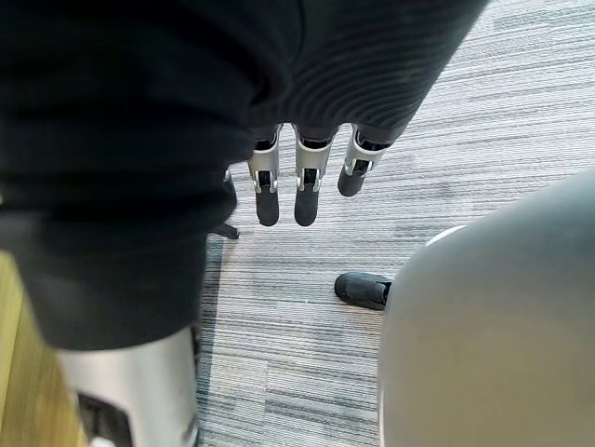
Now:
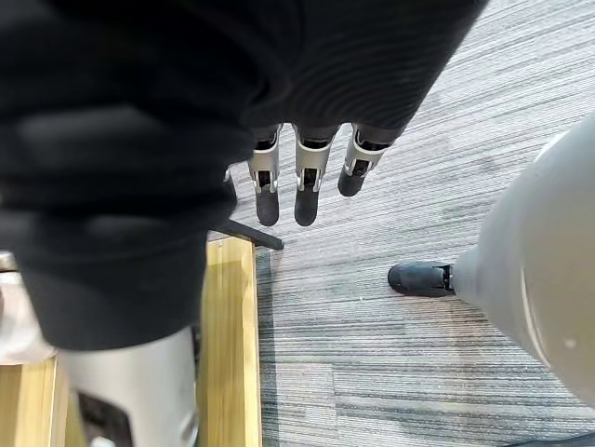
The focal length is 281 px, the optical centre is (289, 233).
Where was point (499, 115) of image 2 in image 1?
[464, 143]
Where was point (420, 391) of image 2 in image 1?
[346, 397]
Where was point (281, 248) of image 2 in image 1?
[235, 237]
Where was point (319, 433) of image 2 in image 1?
[245, 427]
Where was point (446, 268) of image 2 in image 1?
[388, 285]
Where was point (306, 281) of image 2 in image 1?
[256, 276]
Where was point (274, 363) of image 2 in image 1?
[211, 354]
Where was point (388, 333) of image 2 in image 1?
[326, 339]
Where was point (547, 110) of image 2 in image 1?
[507, 146]
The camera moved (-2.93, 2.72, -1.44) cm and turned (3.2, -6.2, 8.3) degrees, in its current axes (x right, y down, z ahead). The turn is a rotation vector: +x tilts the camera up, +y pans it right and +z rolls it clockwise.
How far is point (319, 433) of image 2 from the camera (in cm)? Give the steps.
Same point in image 1: (245, 427)
Lens distortion: small
With the camera's turn undone = (245, 427) rotated by (-3.2, 6.2, -8.3) degrees = (305, 452)
Shift in y = 452 - 433 = 19 px
Pixels from centre = 452 - 233 = 219 px
Depth = (focal length * move down - pixels from centre * move ahead) / shift = (281 * 2.72 - 219 * (-1.44)) / 19 = (764.32 - (-315.36)) / 19 = 1079.68 / 19 = 56.8 cm
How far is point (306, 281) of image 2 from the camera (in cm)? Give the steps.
Same point in image 1: (256, 276)
Lens distortion: small
With the camera's turn undone = (256, 276) rotated by (-3.2, 6.2, -8.3) degrees = (294, 294)
Shift in y = 294 - 281 = 13 px
Pixels from centre = 294 - 233 = 61 px
Depth = (focal length * move down - pixels from centre * move ahead) / shift = (281 * 2.72 - 61 * (-1.44)) / 13 = (764.32 - (-87.84)) / 13 = 852.16 / 13 = 65.6 cm
